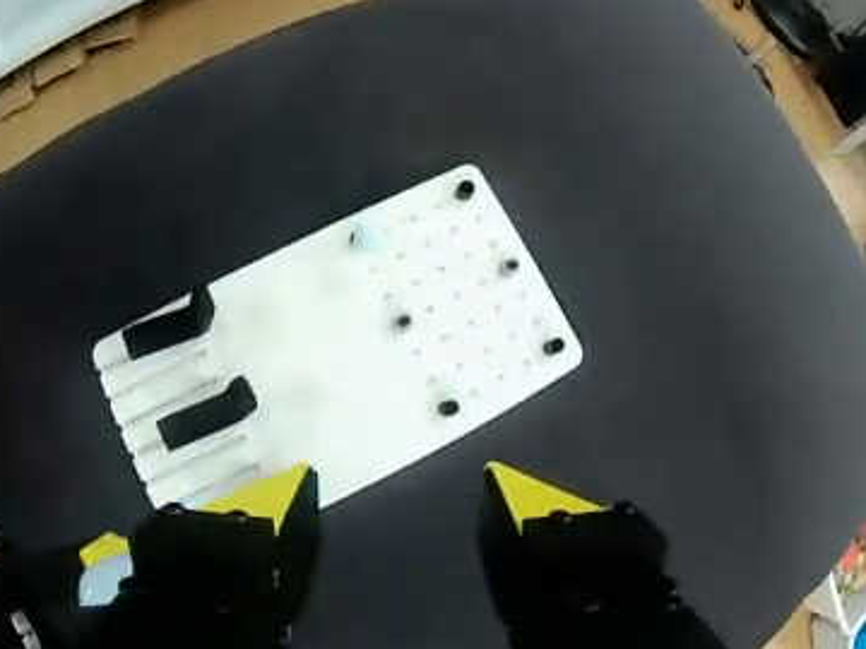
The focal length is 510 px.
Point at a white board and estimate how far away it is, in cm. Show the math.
Location: (405, 316)
Edges: (279, 250), (390, 471)
Apparent size = sqrt((390 - 279)^2 + (471 - 250)^2) = 247 px
Real size ≈ 15.8 cm
Distance = focal length * real size / apparent size = 510 * 15.8 / 247 = 32.6 cm
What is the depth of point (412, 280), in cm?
32.9
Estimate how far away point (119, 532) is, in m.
0.269
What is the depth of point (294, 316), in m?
0.315
